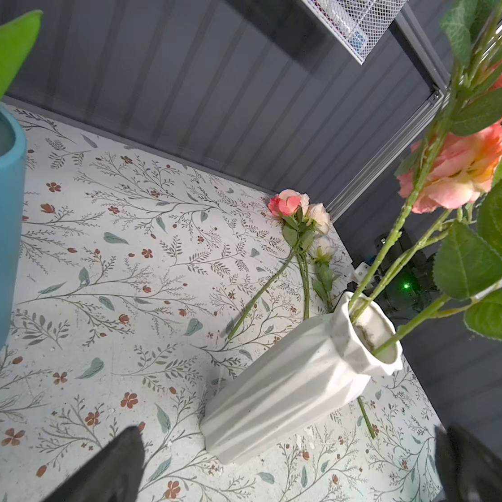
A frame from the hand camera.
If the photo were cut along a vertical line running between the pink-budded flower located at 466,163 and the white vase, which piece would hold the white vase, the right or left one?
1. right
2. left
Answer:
2
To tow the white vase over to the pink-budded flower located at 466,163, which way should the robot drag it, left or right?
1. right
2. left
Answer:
1
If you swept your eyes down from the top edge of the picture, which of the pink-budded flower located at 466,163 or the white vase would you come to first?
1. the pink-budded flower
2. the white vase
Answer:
1
